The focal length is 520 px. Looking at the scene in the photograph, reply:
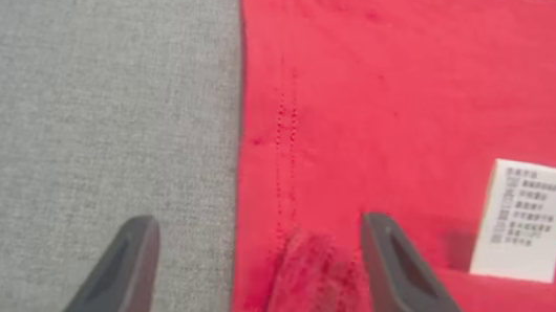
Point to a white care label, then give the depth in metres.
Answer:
[530, 218], 0.138 metres

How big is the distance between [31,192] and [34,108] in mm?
34

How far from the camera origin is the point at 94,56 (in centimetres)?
18.6

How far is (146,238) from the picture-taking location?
3.79 inches

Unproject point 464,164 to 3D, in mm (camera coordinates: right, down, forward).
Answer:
(63, 3, 178)

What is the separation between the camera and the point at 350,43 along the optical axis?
0.685 feet

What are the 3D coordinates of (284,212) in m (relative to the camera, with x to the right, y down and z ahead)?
(0.002, 0.017, 0.153)

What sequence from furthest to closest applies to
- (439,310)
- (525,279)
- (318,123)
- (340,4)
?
(340,4) > (318,123) > (525,279) > (439,310)

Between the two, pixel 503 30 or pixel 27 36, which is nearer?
pixel 27 36

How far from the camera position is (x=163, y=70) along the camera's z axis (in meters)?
0.19

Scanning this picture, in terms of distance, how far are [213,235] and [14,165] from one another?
0.06 metres

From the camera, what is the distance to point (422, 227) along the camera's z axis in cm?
15.7

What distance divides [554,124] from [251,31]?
0.12m

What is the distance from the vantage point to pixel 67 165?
0.508ft

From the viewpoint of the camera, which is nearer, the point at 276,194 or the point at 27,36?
the point at 276,194

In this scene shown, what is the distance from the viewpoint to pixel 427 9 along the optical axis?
0.23m

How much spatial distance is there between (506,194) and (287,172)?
0.06 metres

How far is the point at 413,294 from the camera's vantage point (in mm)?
82
